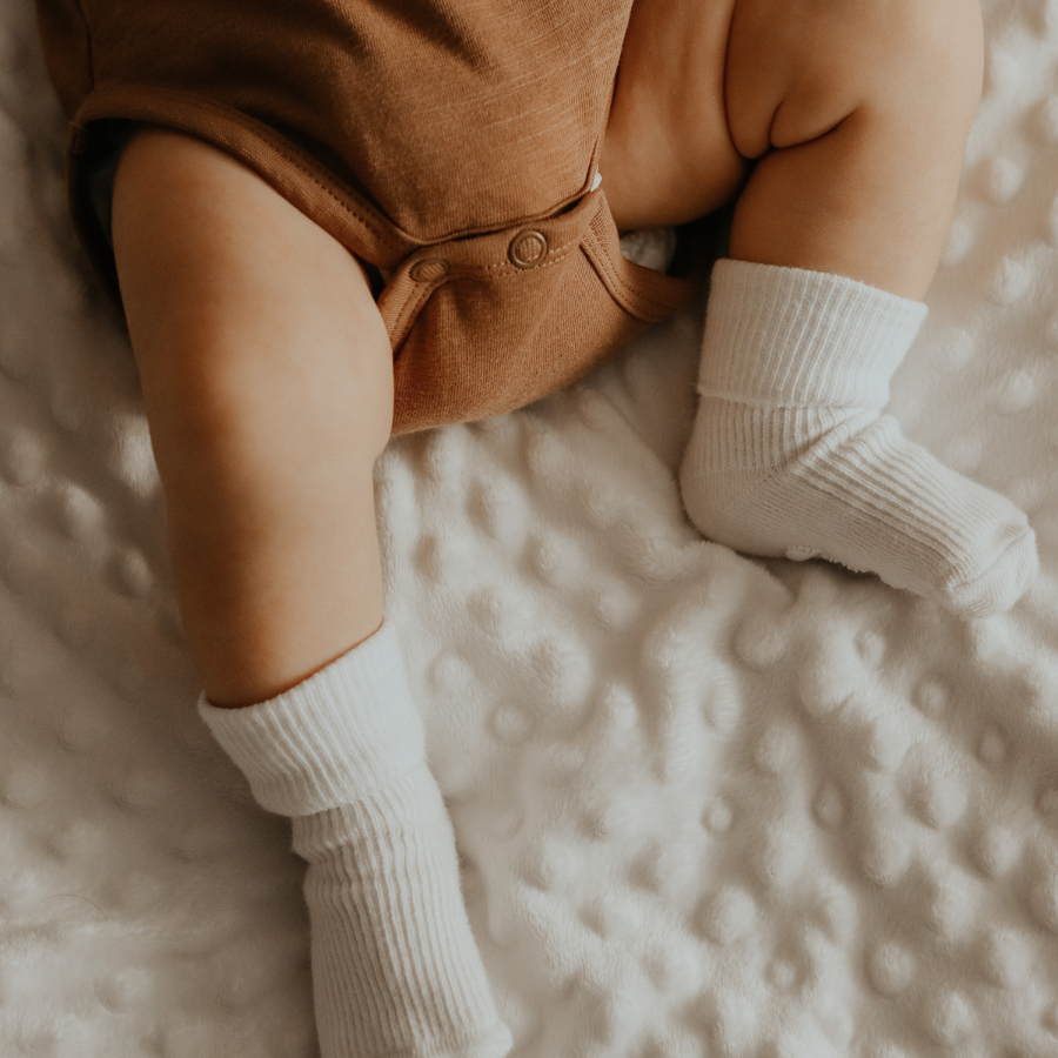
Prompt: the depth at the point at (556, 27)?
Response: ~0.385 m

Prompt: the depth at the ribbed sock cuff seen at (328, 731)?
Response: ~0.381 m

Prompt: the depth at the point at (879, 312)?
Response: ~0.410 m

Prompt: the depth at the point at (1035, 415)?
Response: ~0.448 m

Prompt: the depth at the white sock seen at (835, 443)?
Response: ~0.415 m

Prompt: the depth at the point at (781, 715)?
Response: ~0.431 m

